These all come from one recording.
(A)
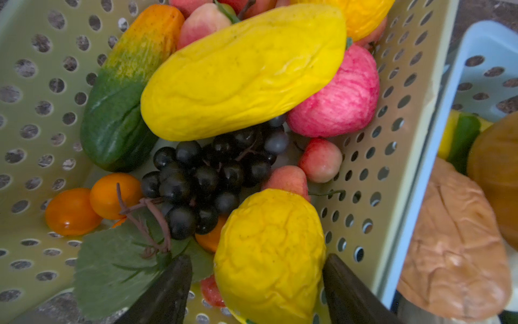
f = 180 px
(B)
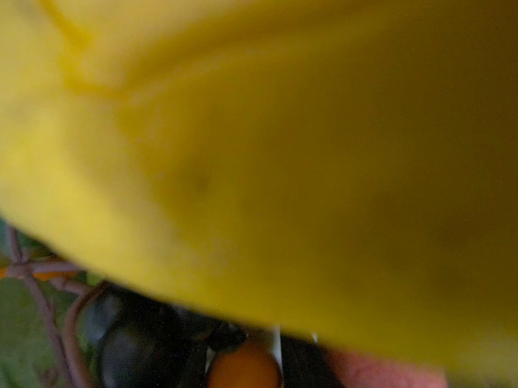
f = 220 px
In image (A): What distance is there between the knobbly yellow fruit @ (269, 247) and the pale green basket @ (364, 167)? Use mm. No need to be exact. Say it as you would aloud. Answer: eighty-two millimetres
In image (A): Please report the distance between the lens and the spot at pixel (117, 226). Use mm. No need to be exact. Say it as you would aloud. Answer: one hundred nineteen millimetres
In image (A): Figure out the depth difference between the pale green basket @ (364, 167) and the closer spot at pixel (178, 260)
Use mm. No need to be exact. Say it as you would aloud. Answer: thirty-five millimetres
